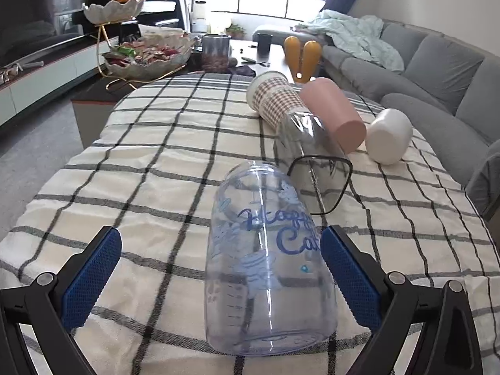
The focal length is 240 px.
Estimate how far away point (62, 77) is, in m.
1.434
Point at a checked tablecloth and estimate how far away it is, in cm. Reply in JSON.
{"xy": [152, 168], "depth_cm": 25.2}
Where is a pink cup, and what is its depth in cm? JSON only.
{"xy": [333, 114], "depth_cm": 28.3}
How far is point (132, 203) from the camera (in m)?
0.211
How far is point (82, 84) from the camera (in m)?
1.891
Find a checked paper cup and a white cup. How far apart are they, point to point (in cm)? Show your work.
Checked paper cup: pixel (273, 101), depth ≈ 30.7 cm
White cup: pixel (390, 136), depth ≈ 25.3 cm
Gap across the image ≈ 15.4 cm
Depth gap = 30.7 − 25.3 = 5.4 cm
Total distance = √(gap across the image² + depth gap²) = √(15.4² + 5.4²) = 16.3 cm
